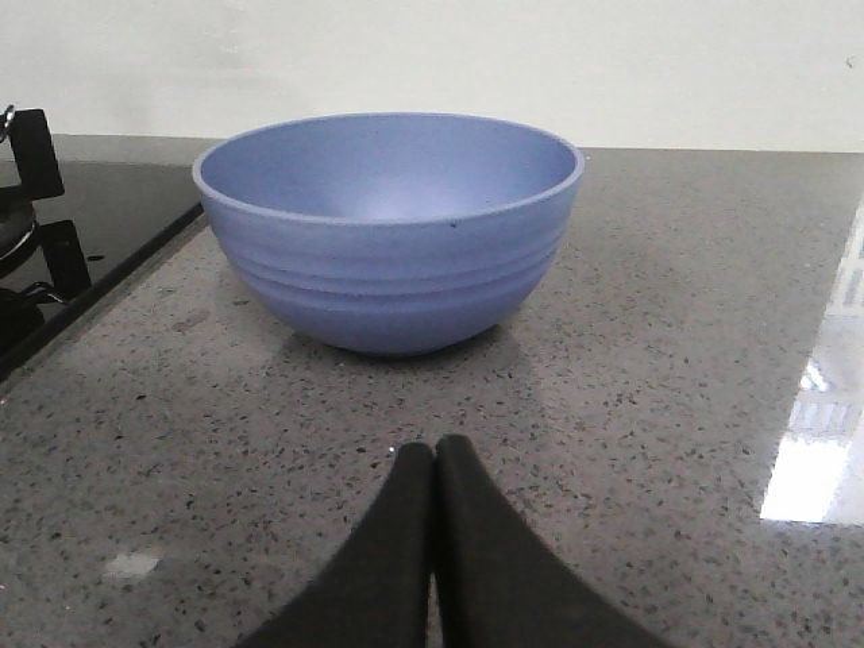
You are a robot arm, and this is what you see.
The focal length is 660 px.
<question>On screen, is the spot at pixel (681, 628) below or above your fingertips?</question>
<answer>Below.</answer>
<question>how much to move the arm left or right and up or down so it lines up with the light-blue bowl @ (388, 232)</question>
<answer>Left 0.014 m; up 0.023 m.</answer>
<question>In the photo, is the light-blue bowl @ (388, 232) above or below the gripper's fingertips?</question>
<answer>Above.</answer>
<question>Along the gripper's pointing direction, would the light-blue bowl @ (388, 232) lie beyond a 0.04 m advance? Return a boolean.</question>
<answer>True</answer>
